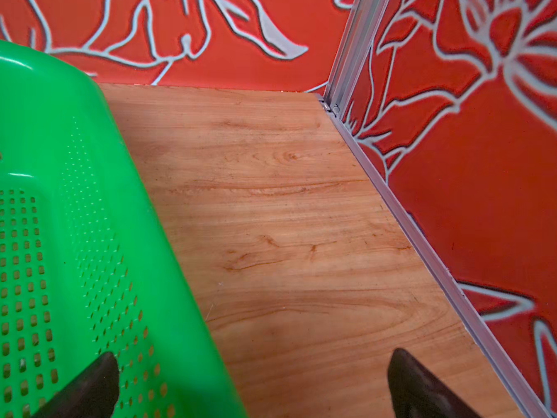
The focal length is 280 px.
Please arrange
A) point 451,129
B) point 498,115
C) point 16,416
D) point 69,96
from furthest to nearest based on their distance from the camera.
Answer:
1. point 451,129
2. point 498,115
3. point 69,96
4. point 16,416

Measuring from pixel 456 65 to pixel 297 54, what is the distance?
240mm

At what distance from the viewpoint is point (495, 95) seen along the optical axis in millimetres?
278

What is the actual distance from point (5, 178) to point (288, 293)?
0.255 metres

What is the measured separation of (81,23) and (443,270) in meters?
0.543

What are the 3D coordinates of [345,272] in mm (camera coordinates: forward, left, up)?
(251, -57, -52)

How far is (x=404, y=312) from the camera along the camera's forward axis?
0.780ft

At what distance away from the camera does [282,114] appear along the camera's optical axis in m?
0.406

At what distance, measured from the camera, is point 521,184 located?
0.866 feet

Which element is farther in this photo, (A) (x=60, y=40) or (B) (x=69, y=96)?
(A) (x=60, y=40)

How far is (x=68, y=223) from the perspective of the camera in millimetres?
193

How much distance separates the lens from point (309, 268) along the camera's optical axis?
0.247 meters

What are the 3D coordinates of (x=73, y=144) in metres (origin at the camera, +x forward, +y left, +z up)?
(0.193, 0.152, 0.045)

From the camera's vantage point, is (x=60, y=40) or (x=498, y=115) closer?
(x=498, y=115)

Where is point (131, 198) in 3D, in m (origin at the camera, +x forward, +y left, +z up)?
(0.149, 0.083, 0.006)

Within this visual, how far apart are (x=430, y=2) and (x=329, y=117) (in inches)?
6.44

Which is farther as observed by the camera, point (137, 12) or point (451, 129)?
point (137, 12)

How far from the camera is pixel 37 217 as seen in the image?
0.206 m

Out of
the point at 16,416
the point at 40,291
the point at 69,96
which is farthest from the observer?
the point at 69,96

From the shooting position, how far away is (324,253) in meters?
0.260

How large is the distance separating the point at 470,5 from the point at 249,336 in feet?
1.181

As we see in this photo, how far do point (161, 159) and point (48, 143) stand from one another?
100 millimetres

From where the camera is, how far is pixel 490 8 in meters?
0.276
